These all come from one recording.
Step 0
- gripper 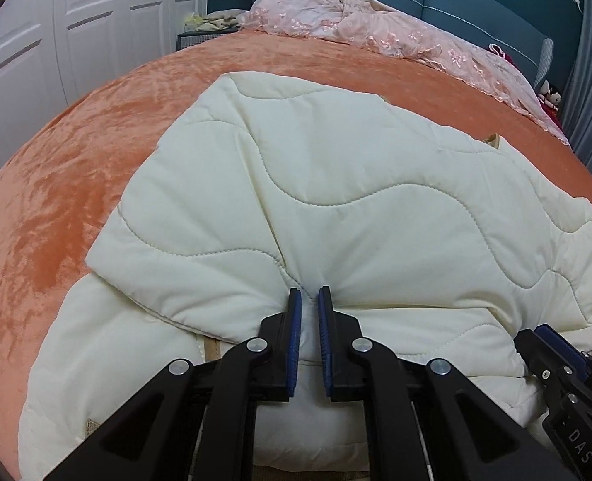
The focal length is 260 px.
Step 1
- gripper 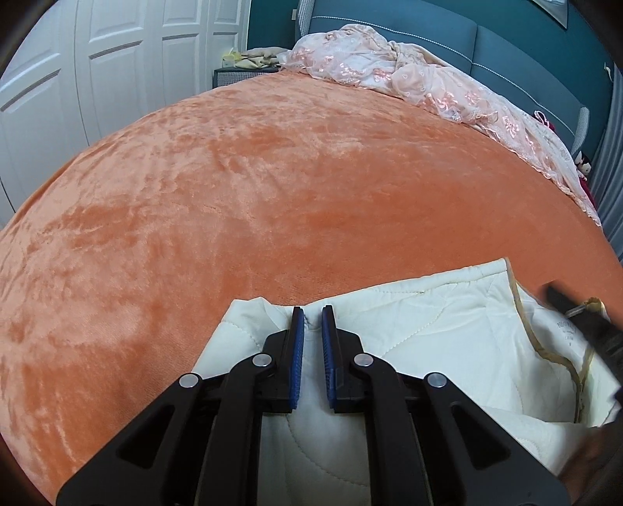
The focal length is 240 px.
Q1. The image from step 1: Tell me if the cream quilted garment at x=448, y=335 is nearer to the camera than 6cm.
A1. no

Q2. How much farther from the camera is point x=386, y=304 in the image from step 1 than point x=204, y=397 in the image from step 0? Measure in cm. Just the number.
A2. 5.9

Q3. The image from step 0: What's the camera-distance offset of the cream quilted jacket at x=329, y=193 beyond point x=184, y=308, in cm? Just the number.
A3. 3.0

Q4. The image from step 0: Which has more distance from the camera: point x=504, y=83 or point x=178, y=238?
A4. point x=504, y=83

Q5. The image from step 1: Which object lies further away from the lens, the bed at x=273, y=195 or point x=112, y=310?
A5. bed at x=273, y=195

